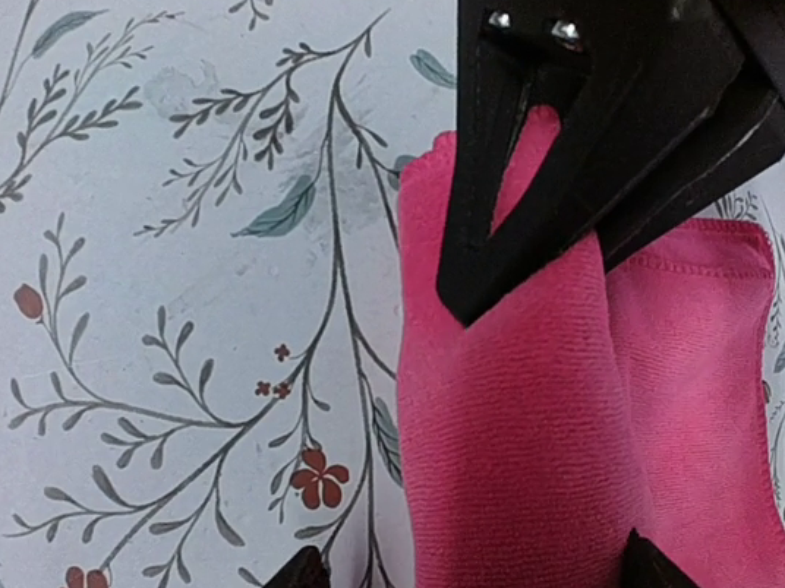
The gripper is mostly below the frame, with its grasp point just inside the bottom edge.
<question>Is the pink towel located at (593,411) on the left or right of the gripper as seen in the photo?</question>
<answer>right</answer>
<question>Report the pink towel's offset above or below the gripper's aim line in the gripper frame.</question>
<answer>up 35 mm</answer>
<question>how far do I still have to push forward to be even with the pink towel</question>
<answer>about 7 mm</answer>
